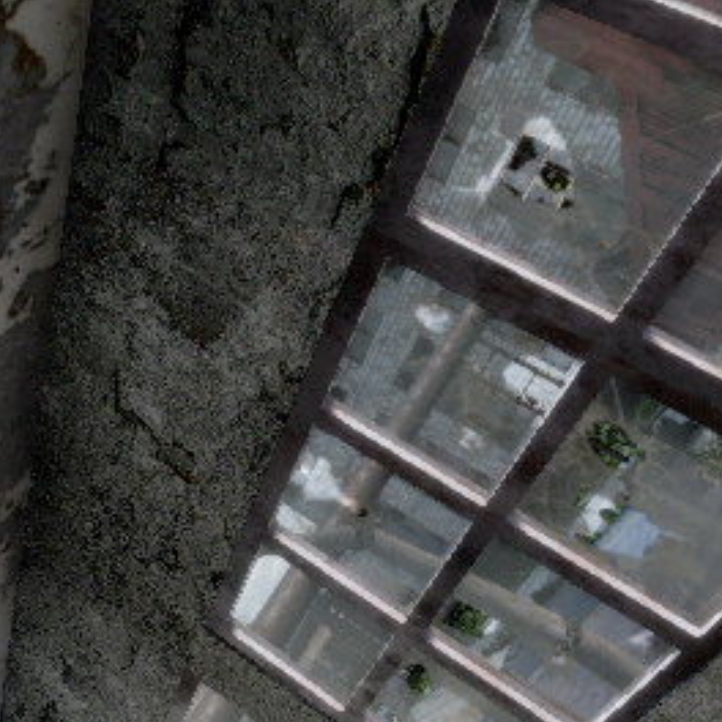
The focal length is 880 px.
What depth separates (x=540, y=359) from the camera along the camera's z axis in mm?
32924

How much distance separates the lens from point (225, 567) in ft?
21.1

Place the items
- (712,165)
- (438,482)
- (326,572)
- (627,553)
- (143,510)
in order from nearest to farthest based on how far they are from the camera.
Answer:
(438,482) → (326,572) → (143,510) → (712,165) → (627,553)

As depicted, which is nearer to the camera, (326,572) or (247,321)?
(247,321)

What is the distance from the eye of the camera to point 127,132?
4.66 metres

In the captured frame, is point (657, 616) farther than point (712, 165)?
No

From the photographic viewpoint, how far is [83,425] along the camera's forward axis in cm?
627

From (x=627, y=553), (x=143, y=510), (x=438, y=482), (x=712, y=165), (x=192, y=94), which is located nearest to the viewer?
(x=192, y=94)

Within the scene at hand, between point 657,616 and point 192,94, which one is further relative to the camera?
point 657,616

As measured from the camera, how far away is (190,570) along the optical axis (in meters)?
6.64

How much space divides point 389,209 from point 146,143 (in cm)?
143

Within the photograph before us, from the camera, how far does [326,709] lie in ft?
22.5

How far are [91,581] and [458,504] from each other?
3.75 metres

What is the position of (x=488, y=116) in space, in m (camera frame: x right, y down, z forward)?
(3.84, -7.94, 28.64)

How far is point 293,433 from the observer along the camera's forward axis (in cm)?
544

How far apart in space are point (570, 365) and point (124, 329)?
28471 mm

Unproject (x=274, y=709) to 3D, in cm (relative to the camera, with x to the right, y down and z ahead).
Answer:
(-75, 271, 713)

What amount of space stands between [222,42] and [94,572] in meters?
4.88

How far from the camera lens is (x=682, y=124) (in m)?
10.9

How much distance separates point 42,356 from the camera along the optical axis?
598 centimetres

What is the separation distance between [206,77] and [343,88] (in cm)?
76

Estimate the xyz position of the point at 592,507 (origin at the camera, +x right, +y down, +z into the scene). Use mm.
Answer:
(6024, 3880, 26101)

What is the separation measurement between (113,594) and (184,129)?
444 cm
